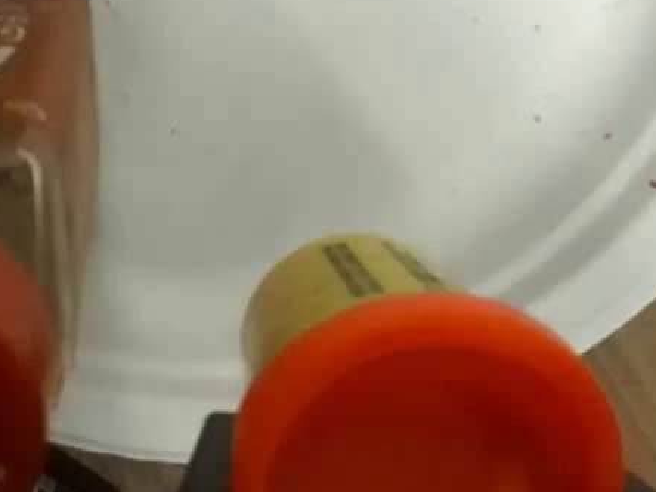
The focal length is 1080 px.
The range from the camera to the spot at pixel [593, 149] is 0.21 m.
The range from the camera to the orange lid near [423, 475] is 0.14 m.
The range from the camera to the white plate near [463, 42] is 0.21 m.
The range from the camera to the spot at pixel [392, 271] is 0.16 m.
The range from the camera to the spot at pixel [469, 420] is 0.14 m.
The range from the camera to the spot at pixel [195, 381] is 0.22 m.
